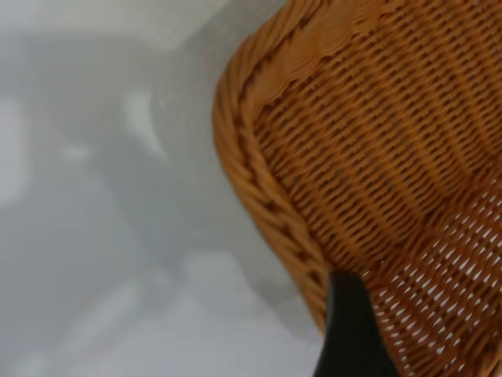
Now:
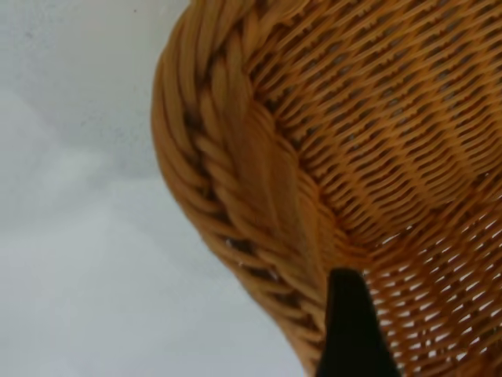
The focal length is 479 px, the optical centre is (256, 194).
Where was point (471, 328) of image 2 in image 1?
[444, 325]
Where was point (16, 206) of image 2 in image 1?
[71, 261]
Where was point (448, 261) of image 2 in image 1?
[416, 281]
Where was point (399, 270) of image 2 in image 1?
[380, 295]
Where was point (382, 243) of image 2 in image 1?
[363, 275]
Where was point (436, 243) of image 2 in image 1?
[404, 269]
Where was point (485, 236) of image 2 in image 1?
[440, 257]
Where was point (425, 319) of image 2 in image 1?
[408, 326]
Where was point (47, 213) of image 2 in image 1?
[95, 265]
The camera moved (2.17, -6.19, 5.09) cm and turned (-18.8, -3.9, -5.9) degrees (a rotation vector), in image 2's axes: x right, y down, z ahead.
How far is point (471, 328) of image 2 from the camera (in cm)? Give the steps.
In image 1: (444, 325)
Lens distortion: small
Corrected for the turn = (444, 325) rotated by (18.8, 3.9, 5.9) degrees = (468, 186)
Disparity in y = 186 − 328 = -142 px
Pixels from centre = 186 − 194 = -8 px
Depth = (focal length × move down − pixels from centre × move ahead) ÷ disparity = (479 × (-6.19) − (-8) × 5.09) ÷ (-142) = (-2965.01 − (-40.72)) ÷ (-142) = -2924.29 ÷ (-142) = 20.6 cm
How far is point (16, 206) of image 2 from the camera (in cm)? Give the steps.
In image 1: (71, 261)
Lens distortion: small
Corrected for the turn = (71, 261) rotated by (18.8, 3.9, 5.9) degrees = (108, 85)
Disparity in y = 85 − 206 = -121 px
Pixels from centre = 85 − 194 = -109 px
Depth = (focal length × move down − pixels from centre × move ahead) ÷ disparity = (479 × (-6.19) − (-109) × 5.09) ÷ (-121) = (-2965.01 − (-554.81)) ÷ (-121) = -2410.2 ÷ (-121) = 19.9 cm
